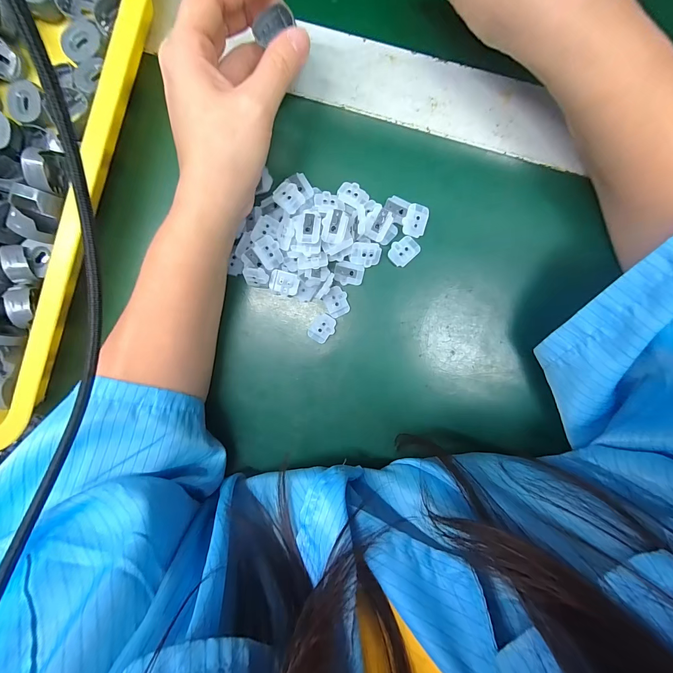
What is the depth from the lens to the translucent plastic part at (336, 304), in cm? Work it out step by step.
Opposite edges: (332, 286), (341, 316)
Real size across the line of sight ≈ 2.3 cm
Size in the image = √((341 − 332)² + (316 − 286)²) = 31 px
Focal length ≈ 310 px
Depth = focal length × real size / size in the image = 310 × 2.3 / 31 = 23.0 cm
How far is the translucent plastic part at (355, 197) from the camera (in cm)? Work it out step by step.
Opposite edges: (343, 183), (364, 204)
Real size across the line of sight ≈ 2.1 cm
Size in the image = √((364 − 343)² + (204 − 183)²) = 30 px
Depth = focal length × real size / size in the image = 310 × 2.1 / 30 = 21.7 cm
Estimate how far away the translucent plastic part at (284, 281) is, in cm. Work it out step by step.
Opposite edges: (270, 280), (299, 287)
Real size across the line of sight ≈ 2.2 cm
Size in the image = √((299 − 270)² + (287 − 280)²) = 30 px
Depth = focal length × real size / size in the image = 310 × 2.2 / 30 = 22.7 cm
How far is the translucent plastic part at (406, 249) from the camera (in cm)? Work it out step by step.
Opposite edges: (390, 261), (414, 239)
Real size across the line of sight ≈ 2.3 cm
Size in the image = √((414 − 390)² + (261 − 239)²) = 33 px
Depth = focal length × real size / size in the image = 310 × 2.3 / 33 = 21.6 cm
